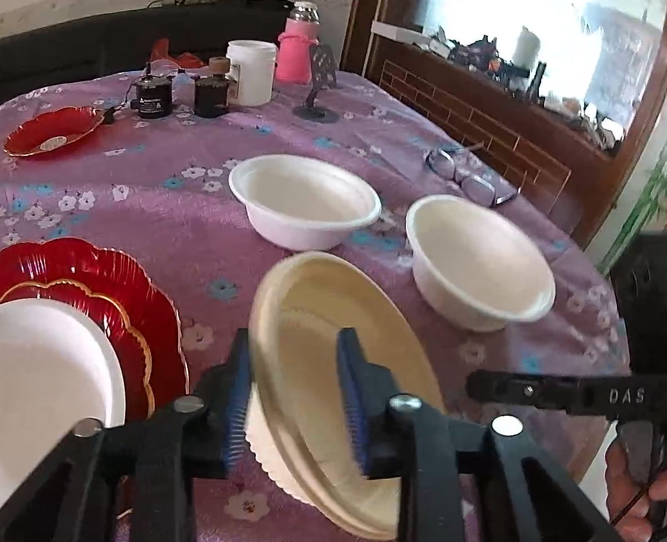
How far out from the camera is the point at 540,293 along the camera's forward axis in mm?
266

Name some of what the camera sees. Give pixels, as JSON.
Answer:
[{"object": "tilted cream plate", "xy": [309, 365]}]

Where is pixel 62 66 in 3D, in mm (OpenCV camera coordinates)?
(-1143, -871, 918)

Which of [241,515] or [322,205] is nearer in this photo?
[241,515]

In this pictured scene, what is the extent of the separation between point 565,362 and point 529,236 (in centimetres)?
20.6

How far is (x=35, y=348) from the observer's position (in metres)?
0.147

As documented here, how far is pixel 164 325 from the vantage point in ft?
0.567

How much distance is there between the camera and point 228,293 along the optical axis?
0.822 ft

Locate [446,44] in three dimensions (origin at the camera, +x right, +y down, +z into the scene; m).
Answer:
(0.486, -0.896, 1.106)

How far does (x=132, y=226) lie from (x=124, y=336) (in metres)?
0.142

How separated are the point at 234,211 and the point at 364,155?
0.235 metres

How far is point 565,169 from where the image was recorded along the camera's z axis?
0.834 metres

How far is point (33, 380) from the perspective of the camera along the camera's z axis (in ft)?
0.469

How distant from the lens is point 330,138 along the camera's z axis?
0.480 m

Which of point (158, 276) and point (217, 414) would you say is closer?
point (217, 414)

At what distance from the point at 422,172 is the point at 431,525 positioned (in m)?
0.479

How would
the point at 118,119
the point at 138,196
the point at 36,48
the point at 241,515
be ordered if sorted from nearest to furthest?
the point at 241,515
the point at 138,196
the point at 118,119
the point at 36,48

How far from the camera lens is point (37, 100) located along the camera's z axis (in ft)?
1.398
